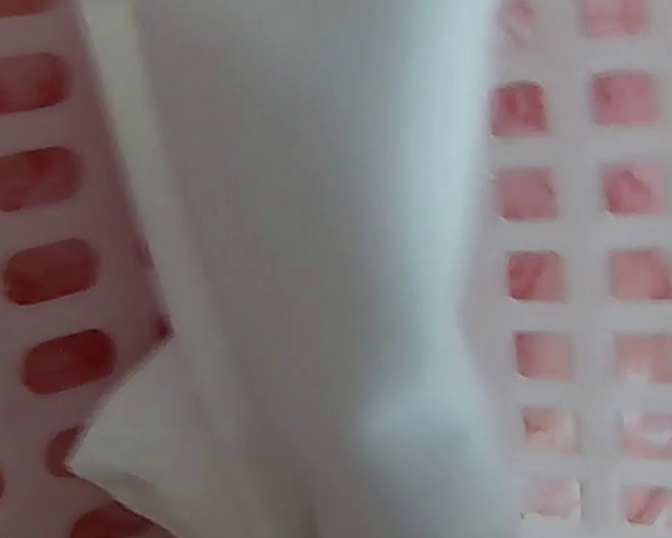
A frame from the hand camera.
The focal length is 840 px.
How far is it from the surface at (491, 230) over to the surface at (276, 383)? Approx. 0.051 metres
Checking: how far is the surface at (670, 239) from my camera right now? Approx. 0.093 metres
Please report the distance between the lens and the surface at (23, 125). Approx. 0.078 metres
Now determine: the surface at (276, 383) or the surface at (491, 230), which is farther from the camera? The surface at (491, 230)
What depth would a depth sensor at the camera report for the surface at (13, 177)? Approx. 0.078 metres
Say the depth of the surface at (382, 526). Approx. 0.063 metres
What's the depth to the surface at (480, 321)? Approx. 0.110 metres
